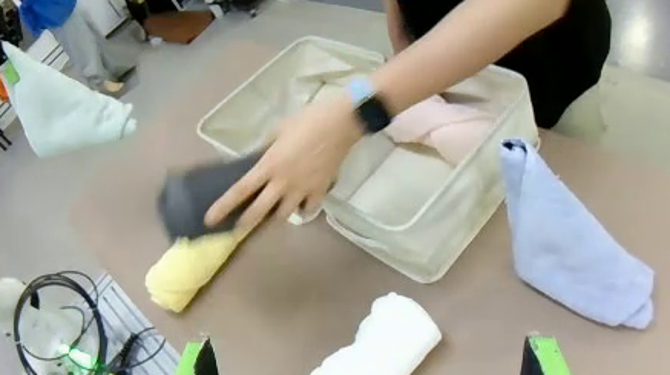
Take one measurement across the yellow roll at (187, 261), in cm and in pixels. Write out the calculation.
True size ≈ 7.6 cm
Edge pixels: (172, 247), (208, 280)
Size in the image = √((208 − 172)² + (280 − 247)²) = 49 px
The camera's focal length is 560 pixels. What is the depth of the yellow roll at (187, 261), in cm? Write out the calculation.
Depth = focal length × true size / size in the image = 560 × 7.6 / 49 = 86.9 cm
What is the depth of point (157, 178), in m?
1.084
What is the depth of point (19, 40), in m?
0.729
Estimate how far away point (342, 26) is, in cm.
279.8
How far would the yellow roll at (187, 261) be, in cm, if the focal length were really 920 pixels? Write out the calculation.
Depth = focal length × true size / size in the image = 920 × 7.6 / 49 = 142.7 cm
